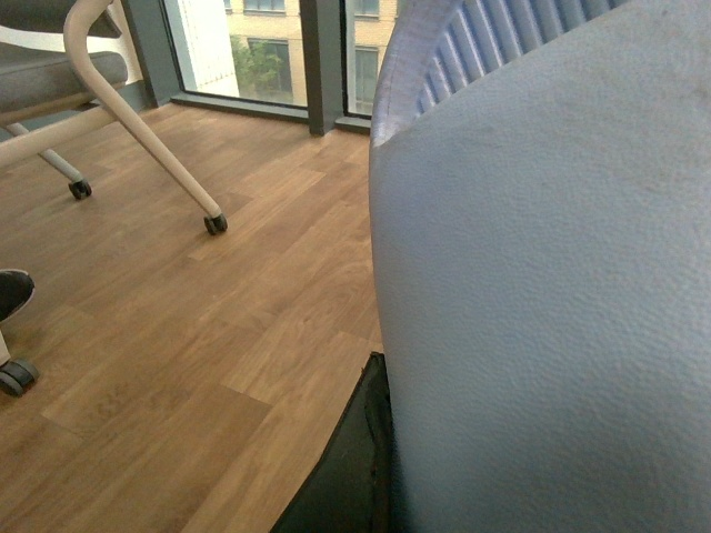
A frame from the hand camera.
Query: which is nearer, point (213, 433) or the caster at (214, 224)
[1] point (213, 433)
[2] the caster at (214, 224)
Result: 1
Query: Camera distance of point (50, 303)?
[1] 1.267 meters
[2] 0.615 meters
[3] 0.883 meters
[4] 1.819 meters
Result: 3
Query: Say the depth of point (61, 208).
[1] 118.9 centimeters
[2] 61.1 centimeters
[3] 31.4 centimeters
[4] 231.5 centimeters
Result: 1
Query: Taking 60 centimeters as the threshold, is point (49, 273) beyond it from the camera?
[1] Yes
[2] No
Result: 1
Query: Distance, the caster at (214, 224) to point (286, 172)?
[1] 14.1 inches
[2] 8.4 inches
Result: 1
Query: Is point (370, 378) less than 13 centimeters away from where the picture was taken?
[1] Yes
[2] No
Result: 1
